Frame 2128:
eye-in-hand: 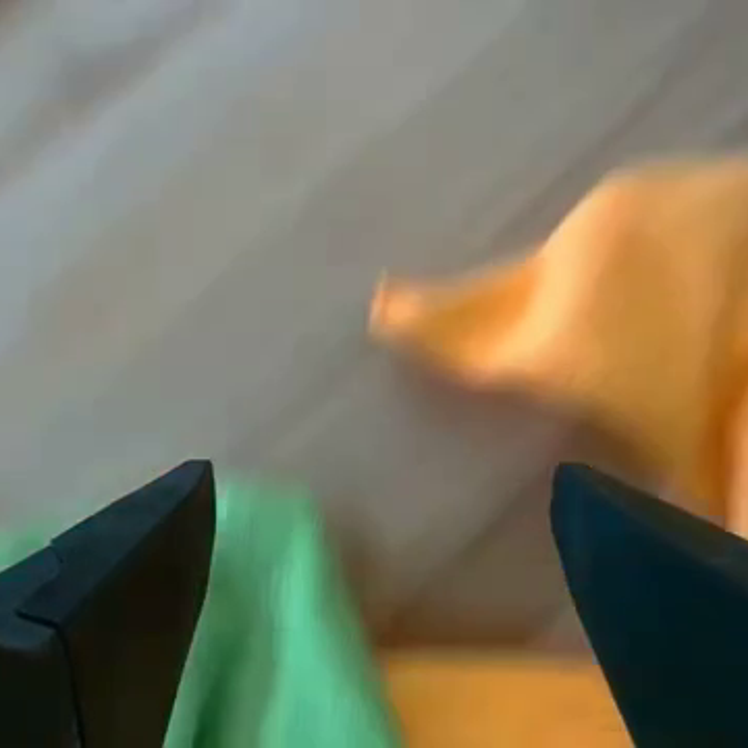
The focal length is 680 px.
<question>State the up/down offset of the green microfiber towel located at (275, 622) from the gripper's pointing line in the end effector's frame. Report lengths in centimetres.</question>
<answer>8.8 down</answer>
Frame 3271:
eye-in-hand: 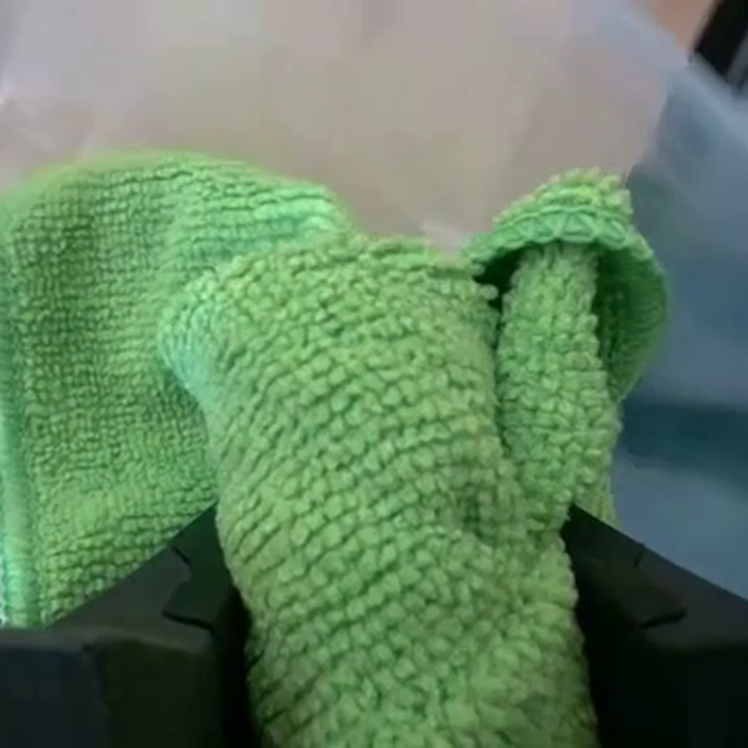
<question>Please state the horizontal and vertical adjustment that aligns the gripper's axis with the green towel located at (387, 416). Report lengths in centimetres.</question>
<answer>0.4 left, 2.7 up</answer>
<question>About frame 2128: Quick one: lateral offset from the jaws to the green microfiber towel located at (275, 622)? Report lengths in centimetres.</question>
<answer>2.8 left</answer>
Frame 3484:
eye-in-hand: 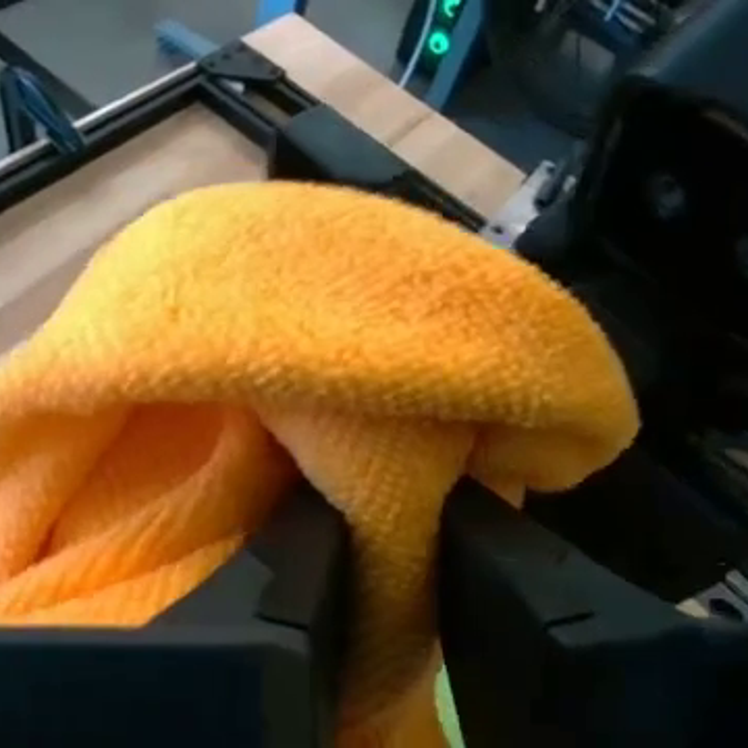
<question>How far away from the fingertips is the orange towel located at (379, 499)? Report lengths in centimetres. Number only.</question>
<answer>2.4</answer>
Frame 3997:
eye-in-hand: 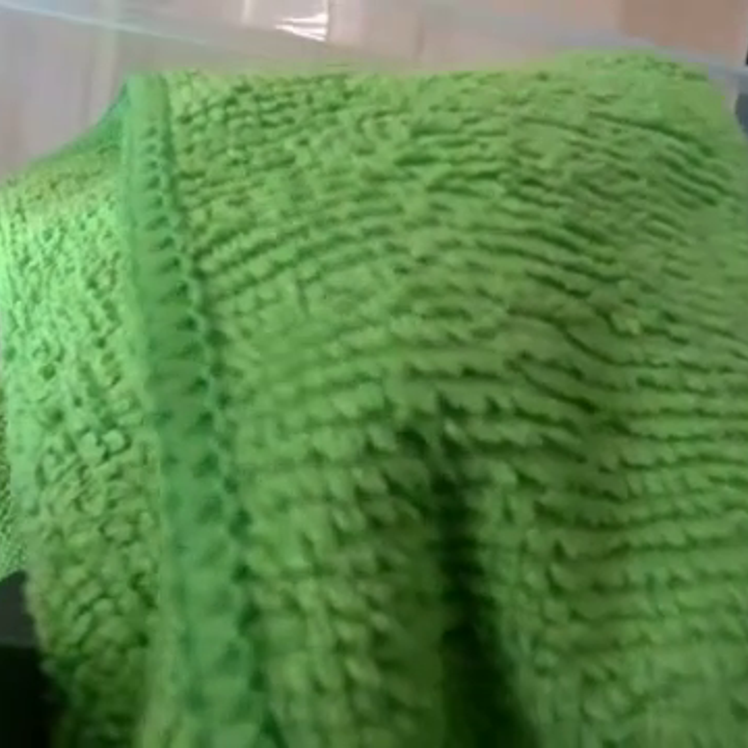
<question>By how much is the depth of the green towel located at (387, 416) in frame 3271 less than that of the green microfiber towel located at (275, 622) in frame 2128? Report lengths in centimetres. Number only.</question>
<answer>13.7</answer>
